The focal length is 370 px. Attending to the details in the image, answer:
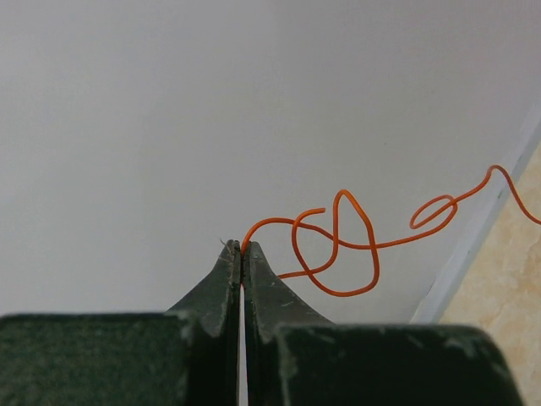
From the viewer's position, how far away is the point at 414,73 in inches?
19.48

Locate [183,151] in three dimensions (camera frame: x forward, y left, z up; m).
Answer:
(0.459, 0.112, 0.065)

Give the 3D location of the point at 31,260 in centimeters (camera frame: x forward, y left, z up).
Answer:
(45.2, 31.2, -7.6)

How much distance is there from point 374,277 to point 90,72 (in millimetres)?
488

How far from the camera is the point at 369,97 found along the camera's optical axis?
491 millimetres

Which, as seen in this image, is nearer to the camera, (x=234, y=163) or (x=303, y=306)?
(x=303, y=306)

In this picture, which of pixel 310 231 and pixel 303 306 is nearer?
pixel 303 306

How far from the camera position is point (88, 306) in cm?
48.3

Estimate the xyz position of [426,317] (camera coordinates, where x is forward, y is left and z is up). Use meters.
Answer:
(0.601, -0.249, -0.184)

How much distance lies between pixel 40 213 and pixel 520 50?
67.2 cm

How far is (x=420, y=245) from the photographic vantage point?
578 millimetres

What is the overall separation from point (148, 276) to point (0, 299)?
196 mm

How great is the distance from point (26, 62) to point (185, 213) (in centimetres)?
25.6

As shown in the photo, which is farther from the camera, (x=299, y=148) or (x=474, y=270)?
(x=474, y=270)

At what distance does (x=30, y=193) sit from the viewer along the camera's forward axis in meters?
0.43

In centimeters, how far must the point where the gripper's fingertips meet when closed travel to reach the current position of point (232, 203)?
34.5

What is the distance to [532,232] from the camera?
1.620 feet

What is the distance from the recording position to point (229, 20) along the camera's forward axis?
433 millimetres

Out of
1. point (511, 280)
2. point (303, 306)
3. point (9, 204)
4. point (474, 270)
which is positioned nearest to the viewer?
point (303, 306)

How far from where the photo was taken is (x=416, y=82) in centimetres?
49.9

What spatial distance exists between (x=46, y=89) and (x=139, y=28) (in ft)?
0.42

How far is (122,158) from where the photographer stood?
44.5cm

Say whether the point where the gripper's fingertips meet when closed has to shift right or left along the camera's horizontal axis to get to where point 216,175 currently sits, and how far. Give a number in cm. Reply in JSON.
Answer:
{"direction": "left", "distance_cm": 6.0}

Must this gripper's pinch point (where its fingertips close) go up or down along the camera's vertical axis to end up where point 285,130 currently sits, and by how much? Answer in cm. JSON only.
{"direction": "up", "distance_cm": 11.4}

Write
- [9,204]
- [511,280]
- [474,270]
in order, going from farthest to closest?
[474,270] > [511,280] > [9,204]

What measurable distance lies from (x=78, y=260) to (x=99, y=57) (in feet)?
0.84

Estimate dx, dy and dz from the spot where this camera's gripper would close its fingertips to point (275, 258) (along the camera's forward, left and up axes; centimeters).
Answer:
(37.1, -1.6, -5.9)
